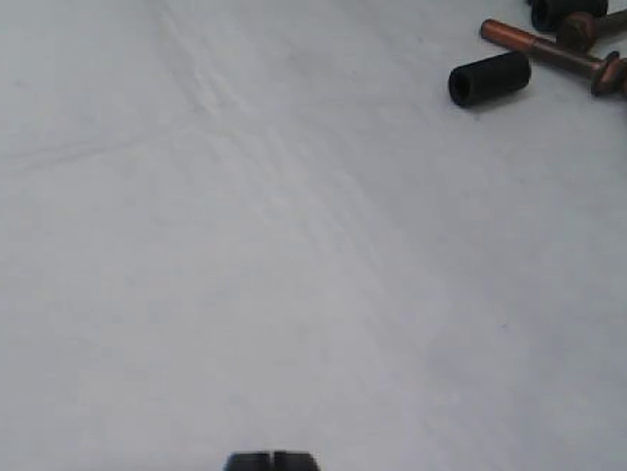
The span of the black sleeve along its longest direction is 1.5 in.
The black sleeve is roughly 0.8 in across.
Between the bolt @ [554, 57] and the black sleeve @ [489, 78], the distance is 2.0 in.
